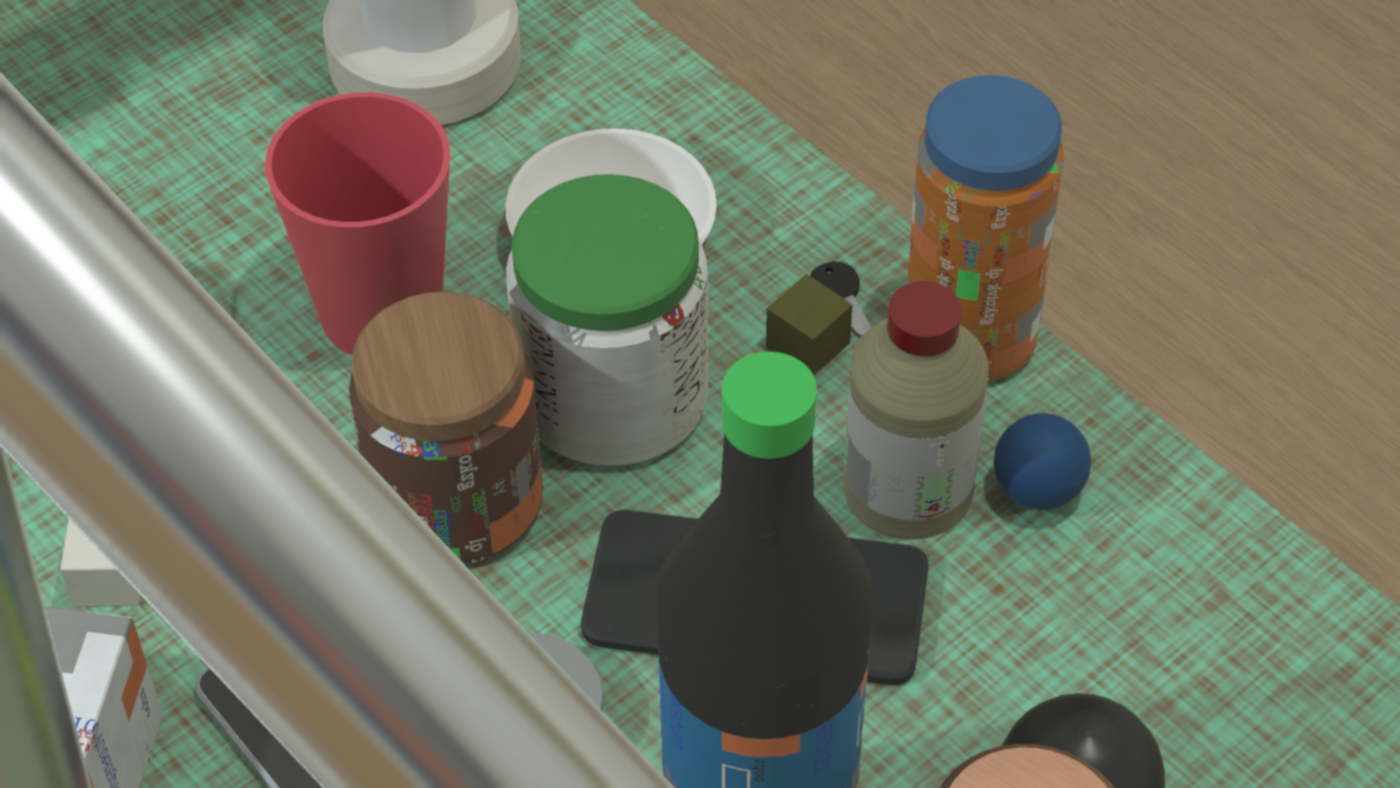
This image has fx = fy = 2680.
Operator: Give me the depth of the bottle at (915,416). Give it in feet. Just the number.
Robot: 3.7
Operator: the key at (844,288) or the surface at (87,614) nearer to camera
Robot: surface at (87,614)
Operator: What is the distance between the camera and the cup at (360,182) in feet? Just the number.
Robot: 4.1
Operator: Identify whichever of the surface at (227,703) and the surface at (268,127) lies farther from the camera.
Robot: surface at (268,127)
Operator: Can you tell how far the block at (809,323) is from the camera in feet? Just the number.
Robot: 4.0
